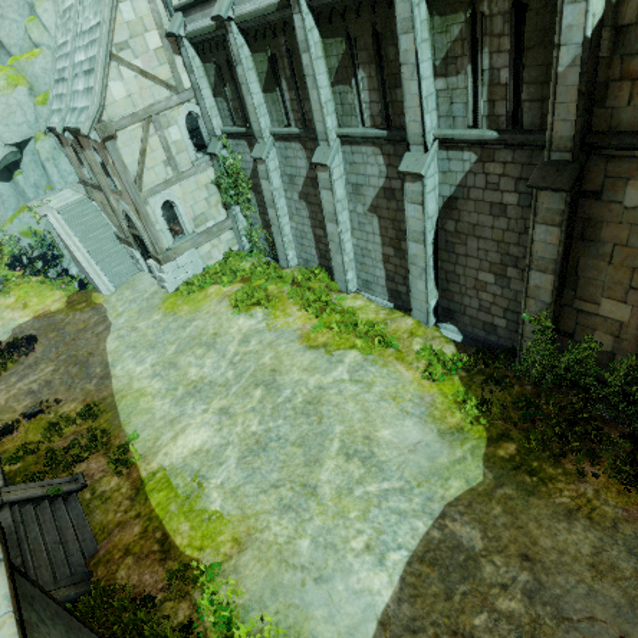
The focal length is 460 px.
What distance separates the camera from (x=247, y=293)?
61.7 ft

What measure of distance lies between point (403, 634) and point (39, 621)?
617 cm

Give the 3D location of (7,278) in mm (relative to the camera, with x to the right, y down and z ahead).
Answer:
(-19341, -2516, 26892)

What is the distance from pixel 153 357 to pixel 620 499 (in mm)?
15036

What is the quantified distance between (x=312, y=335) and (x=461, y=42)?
883cm

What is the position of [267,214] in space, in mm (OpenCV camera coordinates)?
(-2224, -4270, 19421)

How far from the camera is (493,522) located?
9.76 metres

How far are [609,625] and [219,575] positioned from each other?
23.7ft

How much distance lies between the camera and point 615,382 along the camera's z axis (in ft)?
37.2

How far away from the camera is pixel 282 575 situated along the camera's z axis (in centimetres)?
923

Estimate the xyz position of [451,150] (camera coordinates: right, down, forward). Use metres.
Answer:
(3.25, -4.18, 12.34)

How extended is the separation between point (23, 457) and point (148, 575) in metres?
7.18

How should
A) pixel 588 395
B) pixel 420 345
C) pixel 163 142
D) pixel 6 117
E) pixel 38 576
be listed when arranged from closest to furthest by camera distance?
1. pixel 38 576
2. pixel 588 395
3. pixel 420 345
4. pixel 163 142
5. pixel 6 117

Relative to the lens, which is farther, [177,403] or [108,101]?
[108,101]

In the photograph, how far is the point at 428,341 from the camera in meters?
14.7

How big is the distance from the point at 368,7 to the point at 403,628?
545 inches

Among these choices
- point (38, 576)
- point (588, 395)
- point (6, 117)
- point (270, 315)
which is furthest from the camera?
point (6, 117)

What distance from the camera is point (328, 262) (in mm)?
18581

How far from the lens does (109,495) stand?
12.3 metres

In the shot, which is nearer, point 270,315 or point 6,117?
point 270,315

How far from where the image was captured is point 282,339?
1597 centimetres

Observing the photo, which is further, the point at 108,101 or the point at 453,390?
the point at 108,101

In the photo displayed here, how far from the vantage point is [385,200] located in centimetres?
1479
